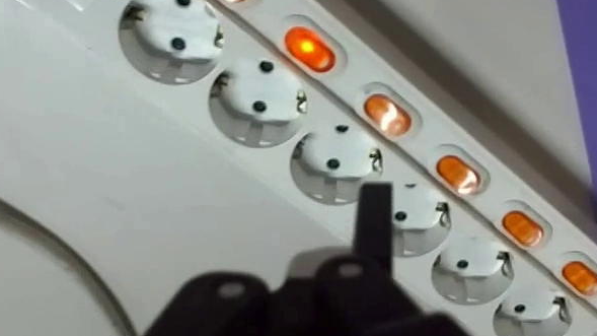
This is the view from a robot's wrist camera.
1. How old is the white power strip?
The photo can't show how old the power strip is.
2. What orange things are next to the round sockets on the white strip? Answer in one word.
Switches
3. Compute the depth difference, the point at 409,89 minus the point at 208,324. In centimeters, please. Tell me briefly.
Around 19 cm deeper.
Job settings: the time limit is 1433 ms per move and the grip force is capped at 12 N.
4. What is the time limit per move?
The time limit is 1433 ms per move.
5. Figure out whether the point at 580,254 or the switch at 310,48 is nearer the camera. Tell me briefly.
The switch at 310,48 sits closer.
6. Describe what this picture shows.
A white power strip with a row of round sockets and orange switches runs diagonally across the view, with a dark gripper at the bottom edge.
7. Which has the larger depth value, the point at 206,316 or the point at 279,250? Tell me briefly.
My answer is the point at 279,250.
